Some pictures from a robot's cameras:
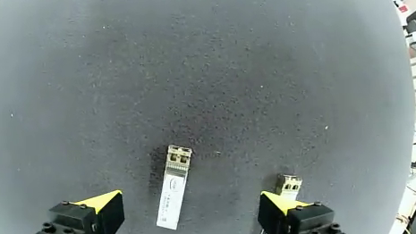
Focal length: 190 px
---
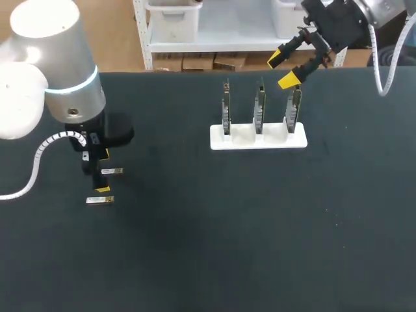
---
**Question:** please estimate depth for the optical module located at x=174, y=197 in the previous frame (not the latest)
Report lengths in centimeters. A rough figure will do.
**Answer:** 11 cm

